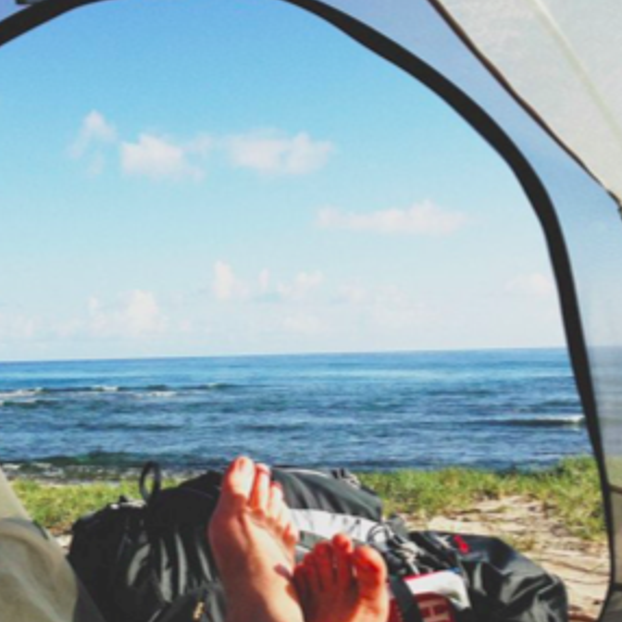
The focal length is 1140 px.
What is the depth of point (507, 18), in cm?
128.9
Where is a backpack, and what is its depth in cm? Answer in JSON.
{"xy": [423, 581], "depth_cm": 140.8}
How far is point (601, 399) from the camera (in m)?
1.363
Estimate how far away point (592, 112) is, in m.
1.280
